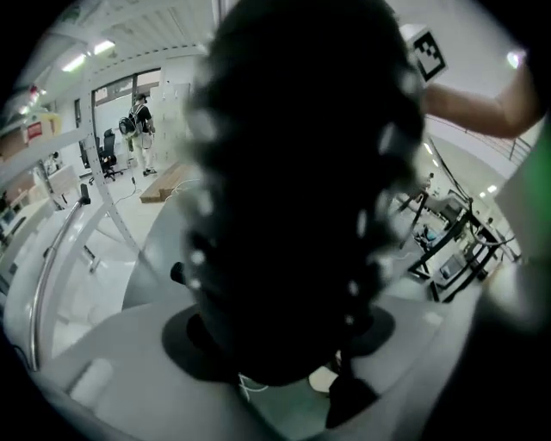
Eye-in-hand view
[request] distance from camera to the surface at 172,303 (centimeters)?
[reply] 44.2 cm
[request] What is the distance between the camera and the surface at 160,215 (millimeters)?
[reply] 832 mm
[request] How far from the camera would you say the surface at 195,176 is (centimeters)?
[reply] 153.8 cm
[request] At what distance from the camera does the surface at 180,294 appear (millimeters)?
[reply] 490 mm
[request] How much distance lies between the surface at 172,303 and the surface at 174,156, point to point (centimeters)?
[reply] 332.9 cm
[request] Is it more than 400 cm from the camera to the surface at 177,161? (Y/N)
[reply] N
